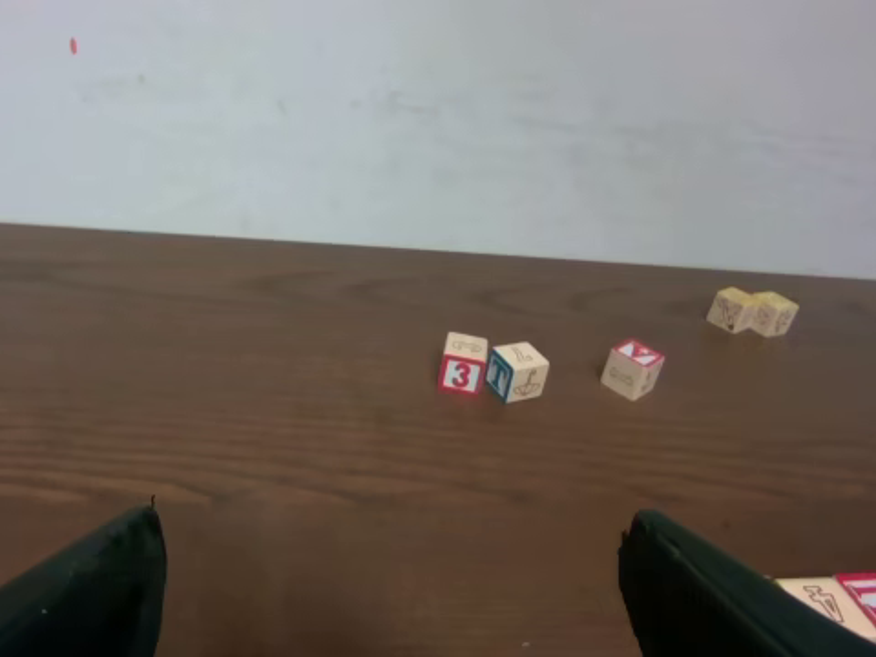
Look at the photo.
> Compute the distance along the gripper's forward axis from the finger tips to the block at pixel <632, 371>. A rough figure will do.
Around 30cm forward.
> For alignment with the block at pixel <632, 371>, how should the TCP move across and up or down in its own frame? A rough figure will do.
It's 17cm to the right and 14cm down in the gripper's frame.
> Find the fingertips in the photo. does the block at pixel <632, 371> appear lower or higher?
In the photo, the block at pixel <632, 371> appears higher than the fingertips.
